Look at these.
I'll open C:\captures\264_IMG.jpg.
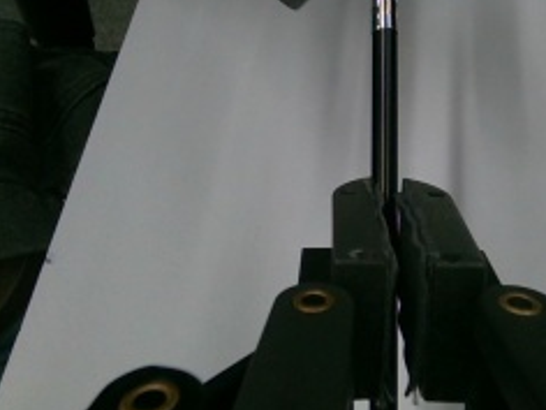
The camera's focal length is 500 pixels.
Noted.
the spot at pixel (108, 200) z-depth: 214 millimetres
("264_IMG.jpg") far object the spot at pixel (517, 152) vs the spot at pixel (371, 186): The spot at pixel (517, 152)
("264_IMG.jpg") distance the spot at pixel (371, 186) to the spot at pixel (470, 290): 34 millimetres
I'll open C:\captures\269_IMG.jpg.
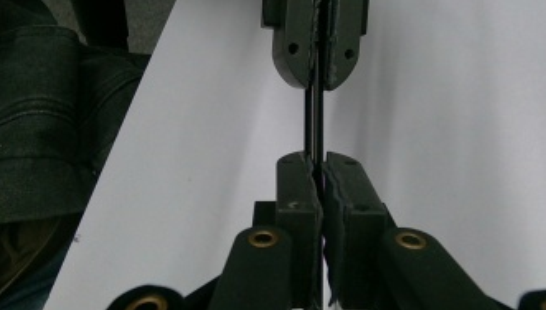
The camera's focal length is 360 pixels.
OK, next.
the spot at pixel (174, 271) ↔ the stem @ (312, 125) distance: 108 millimetres
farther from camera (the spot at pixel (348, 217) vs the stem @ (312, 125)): The stem @ (312, 125)
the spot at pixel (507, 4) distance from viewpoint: 254 millimetres
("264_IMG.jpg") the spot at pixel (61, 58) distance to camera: 349 millimetres
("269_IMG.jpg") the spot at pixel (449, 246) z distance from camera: 174 millimetres
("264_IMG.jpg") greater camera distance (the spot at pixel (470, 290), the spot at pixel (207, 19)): The spot at pixel (207, 19)
